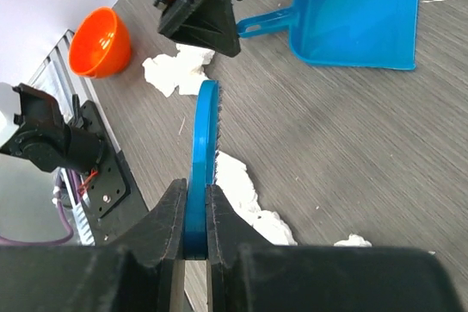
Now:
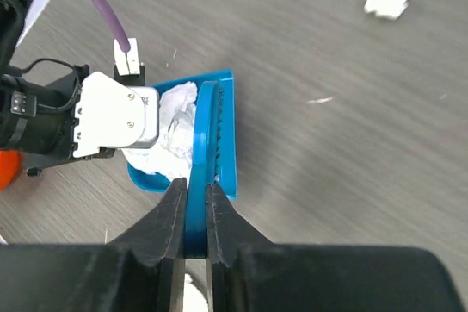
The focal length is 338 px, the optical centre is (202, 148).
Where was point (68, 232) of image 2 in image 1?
[154, 116]
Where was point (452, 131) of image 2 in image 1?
out of view
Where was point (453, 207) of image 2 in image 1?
out of view
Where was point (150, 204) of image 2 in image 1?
[227, 98]
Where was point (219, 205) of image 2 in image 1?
on the gripper
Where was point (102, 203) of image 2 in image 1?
[187, 94]
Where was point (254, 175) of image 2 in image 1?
[336, 78]
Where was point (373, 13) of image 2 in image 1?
out of view
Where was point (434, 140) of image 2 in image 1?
out of view
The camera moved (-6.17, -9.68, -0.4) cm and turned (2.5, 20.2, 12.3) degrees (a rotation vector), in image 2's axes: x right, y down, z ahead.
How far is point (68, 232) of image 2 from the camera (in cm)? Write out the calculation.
Same point in image 1: (154, 116)
Lens distortion: small
Without the rotation = (154, 116) rotated by (-2.5, -20.2, -12.3) degrees = (16, 154)
Disparity in y = 154 - 232 = -78 px
Pixels from centre = 154 - 148 = 6 px
Depth = (focal length * move down - pixels from centre * move ahead) / disparity = (338 * (-9.68) - 6 * (-0.4)) / (-78) = (-3271.84 - (-2.4)) / (-78) = -3269.44 / (-78) = 41.9 cm
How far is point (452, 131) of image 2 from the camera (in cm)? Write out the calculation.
Same point in image 1: out of view, so can't triangulate
Depth ~ 31.3 cm
